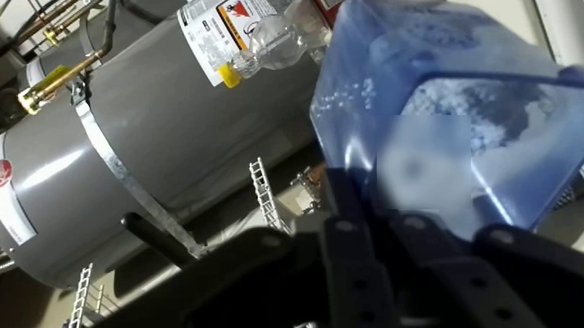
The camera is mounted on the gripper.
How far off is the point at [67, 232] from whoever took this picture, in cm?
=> ~127.5 cm
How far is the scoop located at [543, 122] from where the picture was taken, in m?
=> ~0.147 m
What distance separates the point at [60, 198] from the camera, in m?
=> ~1.248 m
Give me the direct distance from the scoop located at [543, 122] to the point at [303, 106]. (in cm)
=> ~111.8 cm
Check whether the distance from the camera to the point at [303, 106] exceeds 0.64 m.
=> Yes
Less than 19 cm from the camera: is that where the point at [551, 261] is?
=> Yes
